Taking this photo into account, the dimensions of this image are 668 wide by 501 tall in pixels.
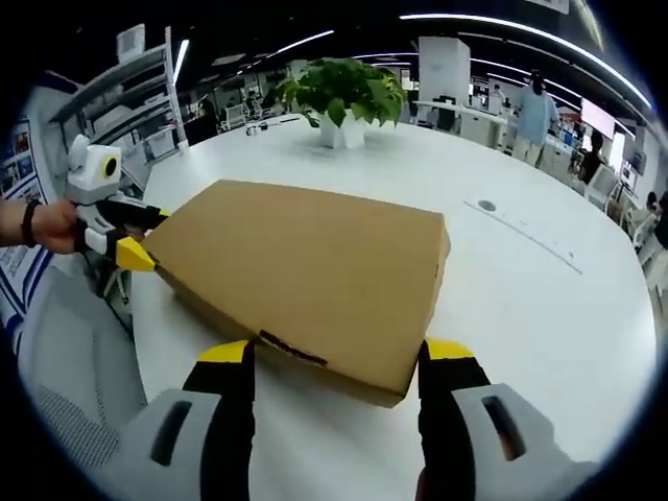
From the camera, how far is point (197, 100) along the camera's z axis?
3894 millimetres

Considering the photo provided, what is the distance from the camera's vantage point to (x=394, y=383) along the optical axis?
0.264 feet

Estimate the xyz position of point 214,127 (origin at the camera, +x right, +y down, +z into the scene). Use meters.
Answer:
(-1.501, -1.496, 2.157)

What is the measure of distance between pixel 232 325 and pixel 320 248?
77mm

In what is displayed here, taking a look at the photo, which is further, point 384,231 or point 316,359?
point 384,231

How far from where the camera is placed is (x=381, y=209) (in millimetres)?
177

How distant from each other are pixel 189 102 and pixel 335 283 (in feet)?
21.033

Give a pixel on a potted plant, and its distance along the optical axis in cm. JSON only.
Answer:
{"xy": [344, 99], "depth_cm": 47.4}

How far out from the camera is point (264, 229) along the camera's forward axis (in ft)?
0.561

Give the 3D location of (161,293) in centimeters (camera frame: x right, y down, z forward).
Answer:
(-25.2, 6.7, 24.2)

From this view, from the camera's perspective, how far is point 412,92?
13.227 feet

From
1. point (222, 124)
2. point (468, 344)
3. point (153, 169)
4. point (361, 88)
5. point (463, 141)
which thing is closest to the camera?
point (468, 344)

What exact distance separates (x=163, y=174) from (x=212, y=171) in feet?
1.422

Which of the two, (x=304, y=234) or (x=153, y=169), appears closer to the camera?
(x=304, y=234)

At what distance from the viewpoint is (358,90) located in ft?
1.509

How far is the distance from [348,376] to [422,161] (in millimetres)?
567

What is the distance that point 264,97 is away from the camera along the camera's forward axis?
457.4 cm

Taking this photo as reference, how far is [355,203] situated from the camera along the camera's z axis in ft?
0.612

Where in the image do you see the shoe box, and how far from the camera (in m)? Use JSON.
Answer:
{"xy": [313, 277], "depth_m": 0.130}
